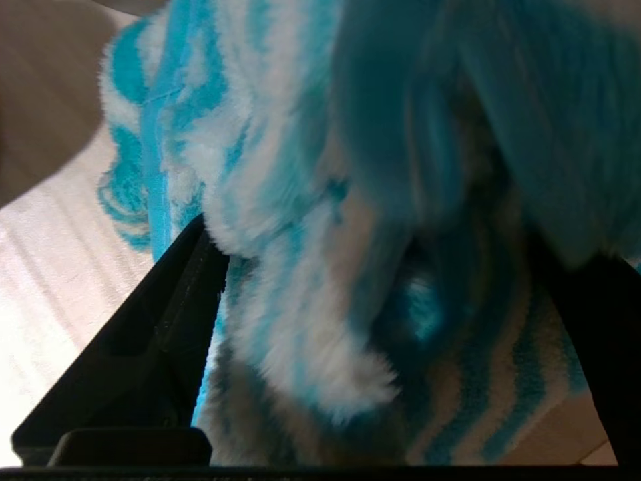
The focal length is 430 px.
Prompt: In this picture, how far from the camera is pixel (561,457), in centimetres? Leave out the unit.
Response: 17.0

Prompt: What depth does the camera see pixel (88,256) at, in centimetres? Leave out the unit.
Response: 18.0

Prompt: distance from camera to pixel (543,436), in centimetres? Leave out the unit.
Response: 17.0

